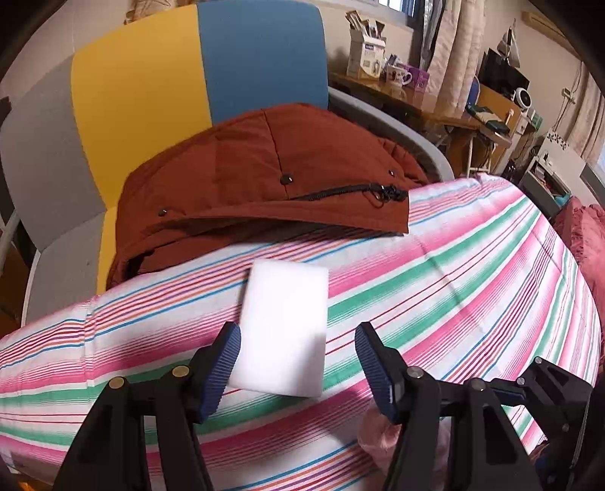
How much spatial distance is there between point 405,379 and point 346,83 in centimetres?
104.3

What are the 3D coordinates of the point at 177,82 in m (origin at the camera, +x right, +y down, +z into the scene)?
(-0.305, -0.463, 0.397)

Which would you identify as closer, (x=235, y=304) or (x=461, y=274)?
(x=235, y=304)

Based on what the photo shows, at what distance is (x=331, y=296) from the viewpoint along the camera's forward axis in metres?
0.189

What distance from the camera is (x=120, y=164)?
1.504 feet

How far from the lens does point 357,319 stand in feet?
0.587

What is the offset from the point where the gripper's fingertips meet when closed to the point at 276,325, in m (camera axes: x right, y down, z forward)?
(-0.013, 0.006, 0.019)

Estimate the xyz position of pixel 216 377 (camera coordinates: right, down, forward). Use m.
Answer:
(-0.031, 0.044, 0.079)

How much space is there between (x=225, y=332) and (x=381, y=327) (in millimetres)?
126

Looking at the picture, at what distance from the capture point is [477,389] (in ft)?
0.182

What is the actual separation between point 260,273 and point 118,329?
141 mm

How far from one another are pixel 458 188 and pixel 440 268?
0.200 meters

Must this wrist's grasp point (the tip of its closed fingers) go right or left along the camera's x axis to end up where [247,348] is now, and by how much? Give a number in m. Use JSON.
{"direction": "left", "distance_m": 0.032}

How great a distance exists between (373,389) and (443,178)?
0.478 metres

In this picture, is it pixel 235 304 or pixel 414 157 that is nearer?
pixel 235 304

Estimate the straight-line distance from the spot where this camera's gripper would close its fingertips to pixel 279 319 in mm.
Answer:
24

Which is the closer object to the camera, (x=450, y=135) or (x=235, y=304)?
(x=235, y=304)

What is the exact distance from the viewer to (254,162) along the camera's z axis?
0.673ft

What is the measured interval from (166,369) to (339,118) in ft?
0.990

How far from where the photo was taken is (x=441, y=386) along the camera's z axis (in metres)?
0.066

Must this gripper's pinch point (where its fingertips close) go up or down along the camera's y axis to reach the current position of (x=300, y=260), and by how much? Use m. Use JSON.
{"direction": "up", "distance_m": 0.038}

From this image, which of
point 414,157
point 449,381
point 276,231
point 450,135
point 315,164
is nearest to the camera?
point 449,381

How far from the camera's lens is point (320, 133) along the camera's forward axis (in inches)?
8.23

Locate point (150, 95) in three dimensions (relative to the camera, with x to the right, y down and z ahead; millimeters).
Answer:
(-374, -429, 383)

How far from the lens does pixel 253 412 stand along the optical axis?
13.4 centimetres

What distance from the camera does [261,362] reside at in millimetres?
136

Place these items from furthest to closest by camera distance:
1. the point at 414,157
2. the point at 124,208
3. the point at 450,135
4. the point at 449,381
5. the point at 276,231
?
the point at 450,135 > the point at 414,157 > the point at 124,208 > the point at 276,231 > the point at 449,381
